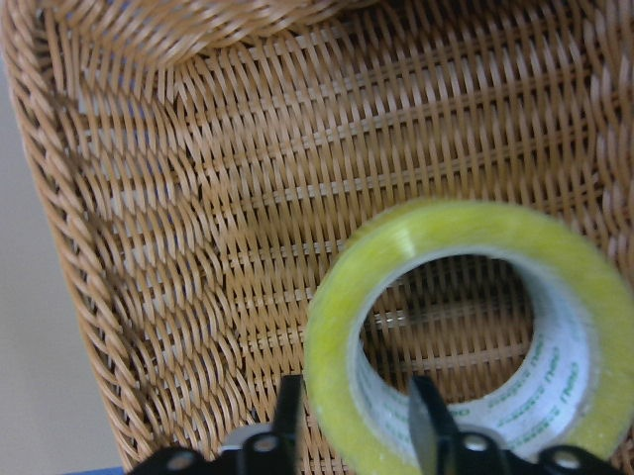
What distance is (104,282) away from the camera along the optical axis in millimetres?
175

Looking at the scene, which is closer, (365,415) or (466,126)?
(365,415)

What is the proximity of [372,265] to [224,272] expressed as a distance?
93 millimetres

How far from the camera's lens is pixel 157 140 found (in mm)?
206

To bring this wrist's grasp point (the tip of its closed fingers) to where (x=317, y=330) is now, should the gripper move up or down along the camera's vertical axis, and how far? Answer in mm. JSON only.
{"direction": "up", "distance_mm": 25}

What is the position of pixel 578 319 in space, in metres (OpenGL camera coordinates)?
(0.090, -0.028, -0.159)

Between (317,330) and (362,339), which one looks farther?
(362,339)

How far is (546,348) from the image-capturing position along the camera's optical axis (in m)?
0.190

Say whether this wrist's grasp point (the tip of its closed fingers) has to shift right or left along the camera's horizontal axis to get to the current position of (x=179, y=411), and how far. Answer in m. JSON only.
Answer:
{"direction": "left", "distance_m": 0.073}

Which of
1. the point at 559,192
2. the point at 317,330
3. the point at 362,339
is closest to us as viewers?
the point at 317,330

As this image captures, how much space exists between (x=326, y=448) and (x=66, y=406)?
0.508ft

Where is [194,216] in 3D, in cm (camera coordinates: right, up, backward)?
(-5.8, 1.1, -21.4)

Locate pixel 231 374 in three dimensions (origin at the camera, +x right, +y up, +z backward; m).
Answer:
(-0.043, -0.066, -0.225)

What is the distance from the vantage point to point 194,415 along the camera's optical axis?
20.7cm

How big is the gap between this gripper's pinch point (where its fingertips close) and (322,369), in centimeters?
1.6

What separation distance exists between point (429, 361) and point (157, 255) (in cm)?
13.2

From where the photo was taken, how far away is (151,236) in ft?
0.648

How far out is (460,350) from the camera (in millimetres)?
213

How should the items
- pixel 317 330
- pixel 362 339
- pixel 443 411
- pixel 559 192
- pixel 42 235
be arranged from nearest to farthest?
pixel 443 411 → pixel 317 330 → pixel 559 192 → pixel 362 339 → pixel 42 235

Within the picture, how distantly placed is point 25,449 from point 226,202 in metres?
0.206

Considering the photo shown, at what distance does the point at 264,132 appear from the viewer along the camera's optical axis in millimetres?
207

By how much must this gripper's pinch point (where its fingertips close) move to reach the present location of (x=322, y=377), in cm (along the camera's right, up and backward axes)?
(-1.1, 0.7, -0.6)

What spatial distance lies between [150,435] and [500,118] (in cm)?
19.3

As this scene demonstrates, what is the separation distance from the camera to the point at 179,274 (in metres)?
0.209

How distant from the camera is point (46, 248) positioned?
0.248 meters

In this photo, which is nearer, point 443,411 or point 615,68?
point 443,411

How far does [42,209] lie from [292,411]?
0.624ft
